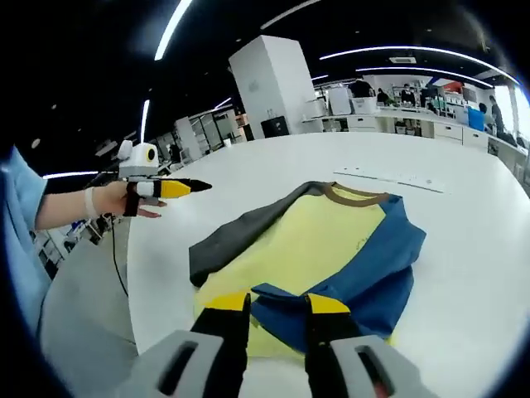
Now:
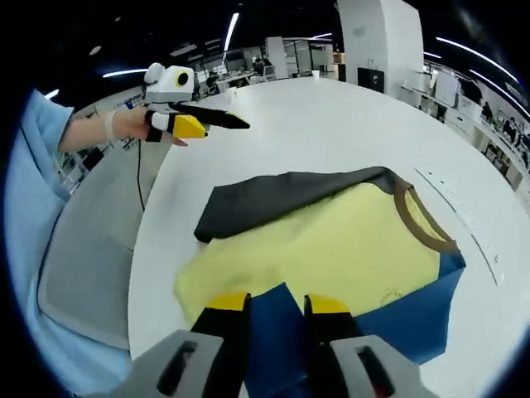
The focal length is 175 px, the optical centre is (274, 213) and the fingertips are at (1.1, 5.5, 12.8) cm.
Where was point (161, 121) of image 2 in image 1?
[146, 188]
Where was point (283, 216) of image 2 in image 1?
[253, 243]
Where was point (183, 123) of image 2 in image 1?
[170, 185]
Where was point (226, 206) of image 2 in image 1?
[210, 251]
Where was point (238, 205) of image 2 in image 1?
[218, 247]
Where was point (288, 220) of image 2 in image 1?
[257, 242]
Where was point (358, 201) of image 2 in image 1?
[301, 208]
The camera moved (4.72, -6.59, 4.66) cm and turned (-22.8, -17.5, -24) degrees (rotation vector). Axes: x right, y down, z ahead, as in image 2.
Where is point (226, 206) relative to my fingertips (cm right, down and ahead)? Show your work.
Same point in image 1: (210, 251)
Lens distortion: too large to triangulate
Estimated depth: about 23.0 cm
Right of the camera: about -6.5 cm
Down from the camera: about -1.0 cm
From the fingertips = (right, down, depth) - fingertips = (-6.5, -1.0, 23.0) - (1.1, 5.5, 12.8) = (-7.6, -6.5, 10.2) cm
Between the fingers? no
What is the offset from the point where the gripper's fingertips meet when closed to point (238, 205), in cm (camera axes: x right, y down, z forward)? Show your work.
Same point in image 1: (218, 247)
Lens distortion: small
With the camera's turn undone = (218, 247) rotated by (22.8, 17.5, 24) degrees = (278, 164)
Shift in y = 164 - 205 = -41 px
Pixels from centre = 164 - 213 = -49 px
Depth = (focal length * move down - pixels from centre * move ahead) / shift = (175 * (-6.59) - (-49) * 4.66) / (-41) = (-1153.25 - (-228.34)) / (-41) = -924.91 / (-41) = 22.6 cm
Right of the camera = (x - centre x) * depth / focal length = (238 - 274) * 22.6 / 175 = -4.6 cm
Down from the camera = (y - centre y) * depth / focal length = (205 - 213) * 22.6 / 175 = -1.0 cm
From the fingertips = (right, down, depth) - fingertips = (-4.6, -1.0, 22.6) - (1.1, 5.5, 12.8) = (-5.7, -6.5, 9.8) cm
Between the fingers? no
